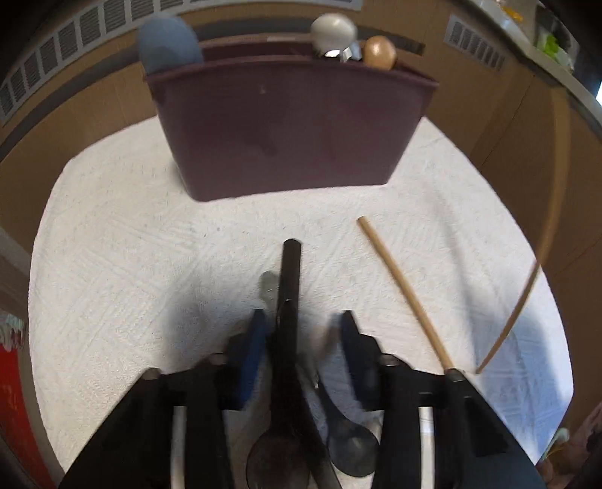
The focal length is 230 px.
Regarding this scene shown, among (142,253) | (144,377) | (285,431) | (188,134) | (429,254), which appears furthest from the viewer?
(429,254)

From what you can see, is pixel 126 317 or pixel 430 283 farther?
pixel 430 283

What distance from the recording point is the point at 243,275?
140 millimetres

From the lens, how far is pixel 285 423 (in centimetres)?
9.4

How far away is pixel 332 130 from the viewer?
132mm

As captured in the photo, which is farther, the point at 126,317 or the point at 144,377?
the point at 126,317

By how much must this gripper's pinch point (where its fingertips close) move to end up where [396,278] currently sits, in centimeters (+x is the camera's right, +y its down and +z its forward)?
(6.5, -1.9, 1.7)

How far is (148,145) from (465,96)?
0.667 metres

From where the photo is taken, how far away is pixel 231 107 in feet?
0.340

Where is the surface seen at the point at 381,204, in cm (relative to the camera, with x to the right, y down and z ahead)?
(6.6, -4.2, 18.1)

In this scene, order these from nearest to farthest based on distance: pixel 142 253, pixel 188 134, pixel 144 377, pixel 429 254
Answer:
pixel 144 377
pixel 188 134
pixel 142 253
pixel 429 254

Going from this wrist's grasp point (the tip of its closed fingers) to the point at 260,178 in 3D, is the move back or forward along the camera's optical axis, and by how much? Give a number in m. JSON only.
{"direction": "forward", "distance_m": 0.028}

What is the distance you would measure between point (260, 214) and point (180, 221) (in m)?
0.062

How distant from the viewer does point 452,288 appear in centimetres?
14.8

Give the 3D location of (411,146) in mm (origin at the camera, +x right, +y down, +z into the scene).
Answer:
(131, -129, 233)

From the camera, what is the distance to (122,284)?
0.413ft

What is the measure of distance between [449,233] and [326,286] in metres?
0.125

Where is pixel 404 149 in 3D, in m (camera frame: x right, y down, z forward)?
(0.082, -0.084, 0.160)

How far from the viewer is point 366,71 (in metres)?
0.095

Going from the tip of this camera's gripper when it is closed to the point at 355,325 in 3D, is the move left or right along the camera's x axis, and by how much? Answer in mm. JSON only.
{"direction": "right", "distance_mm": 26}

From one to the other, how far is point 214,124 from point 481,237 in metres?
0.243

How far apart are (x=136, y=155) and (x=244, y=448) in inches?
11.21

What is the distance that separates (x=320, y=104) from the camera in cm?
11.3

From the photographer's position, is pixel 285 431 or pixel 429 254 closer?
pixel 285 431

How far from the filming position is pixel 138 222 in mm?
151

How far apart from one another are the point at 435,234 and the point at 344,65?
0.482 feet

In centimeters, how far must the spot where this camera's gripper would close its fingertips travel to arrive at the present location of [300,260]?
3.5
